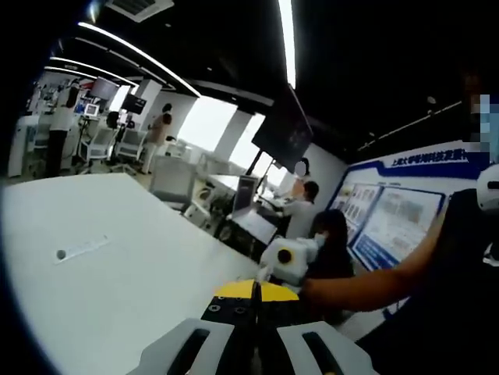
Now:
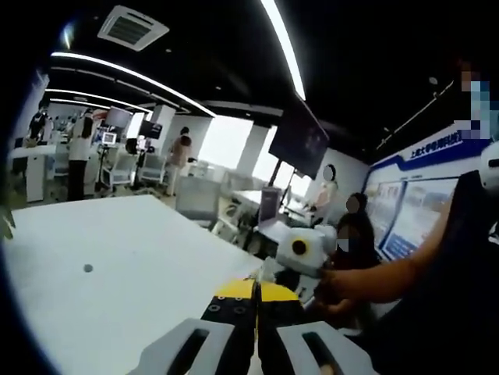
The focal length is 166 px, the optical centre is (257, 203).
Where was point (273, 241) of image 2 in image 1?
[245, 231]
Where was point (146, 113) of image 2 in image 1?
[132, 87]
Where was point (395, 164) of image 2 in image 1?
[375, 168]
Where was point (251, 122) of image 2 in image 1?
[235, 106]
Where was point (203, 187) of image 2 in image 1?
[180, 170]
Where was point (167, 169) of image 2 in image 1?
[145, 146]
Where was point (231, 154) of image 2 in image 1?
[211, 136]
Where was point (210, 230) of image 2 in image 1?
[182, 213]
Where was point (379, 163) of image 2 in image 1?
[358, 165]
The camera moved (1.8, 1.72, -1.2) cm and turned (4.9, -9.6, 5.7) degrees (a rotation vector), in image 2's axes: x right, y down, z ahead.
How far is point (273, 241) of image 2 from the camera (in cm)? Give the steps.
Same point in image 1: (245, 231)
Lens distortion: small
With the camera's turn undone = (245, 231) rotated by (-4.9, 9.6, -5.7) degrees = (277, 246)
Shift in y = 246 - 241 = 5 px, too small to triangulate
Estimated depth: about 85.4 cm
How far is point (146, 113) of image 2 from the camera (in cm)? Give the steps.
Same point in image 1: (132, 87)
Lens distortion: too large to triangulate
Estimated depth: about 478.5 cm
